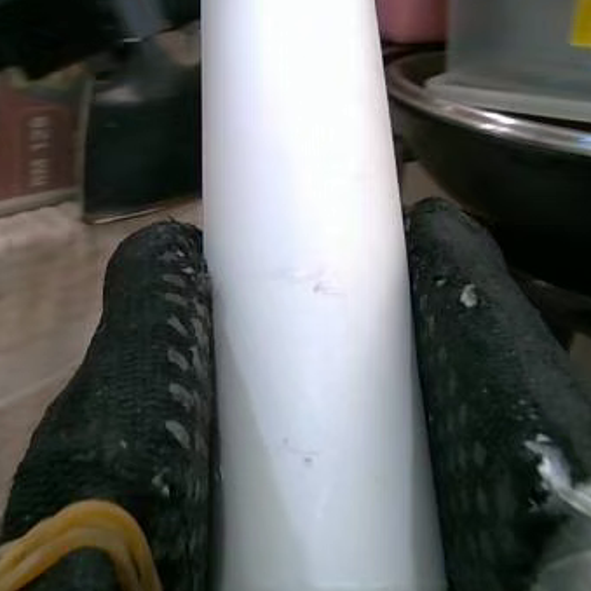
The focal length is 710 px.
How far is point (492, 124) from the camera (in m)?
0.455
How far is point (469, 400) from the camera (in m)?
0.065
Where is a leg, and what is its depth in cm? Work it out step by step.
Pixel: (305, 142)
Edges: (205, 214), (400, 208)
Apparent span = √((400 - 205)² + (214 - 208)²) = 195 px
Physical span ≈ 2.4 cm
Distance from the camera = focal length · physical span / apparent span = 710 · 2.4 / 195 = 8.7 cm
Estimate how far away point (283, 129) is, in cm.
8.7
